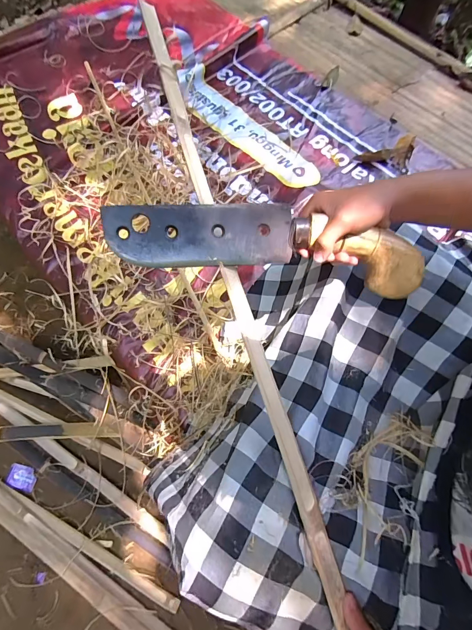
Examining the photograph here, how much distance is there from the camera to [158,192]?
72.5 centimetres

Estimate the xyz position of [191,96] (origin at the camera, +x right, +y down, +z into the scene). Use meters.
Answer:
(-0.116, -0.569, 0.859)

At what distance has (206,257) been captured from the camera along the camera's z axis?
0.380m

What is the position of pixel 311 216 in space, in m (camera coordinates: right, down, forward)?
(0.087, -0.113, 0.378)

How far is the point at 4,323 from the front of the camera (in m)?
1.107

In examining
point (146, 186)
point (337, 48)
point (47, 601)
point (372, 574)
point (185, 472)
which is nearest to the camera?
point (372, 574)

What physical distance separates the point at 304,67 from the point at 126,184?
0.623m

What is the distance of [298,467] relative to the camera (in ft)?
1.179

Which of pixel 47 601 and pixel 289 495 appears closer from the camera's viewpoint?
pixel 289 495

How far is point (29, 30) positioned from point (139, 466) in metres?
1.236

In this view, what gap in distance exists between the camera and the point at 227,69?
2.995 feet

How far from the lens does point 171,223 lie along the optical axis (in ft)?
1.213

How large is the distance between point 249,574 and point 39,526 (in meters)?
0.831

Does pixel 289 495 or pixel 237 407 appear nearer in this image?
pixel 289 495

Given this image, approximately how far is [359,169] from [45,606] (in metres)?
1.322

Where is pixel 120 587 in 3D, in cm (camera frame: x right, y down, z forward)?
(-29.4, 69.3, 83.8)

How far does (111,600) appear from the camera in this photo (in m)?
0.828

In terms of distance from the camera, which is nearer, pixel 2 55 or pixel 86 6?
pixel 2 55

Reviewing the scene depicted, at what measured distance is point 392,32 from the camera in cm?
97.8

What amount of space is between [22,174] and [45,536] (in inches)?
36.19

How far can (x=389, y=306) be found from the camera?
44.1 cm

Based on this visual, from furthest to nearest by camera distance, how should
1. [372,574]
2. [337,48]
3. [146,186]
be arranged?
[337,48], [146,186], [372,574]

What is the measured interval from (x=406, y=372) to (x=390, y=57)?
0.961 m
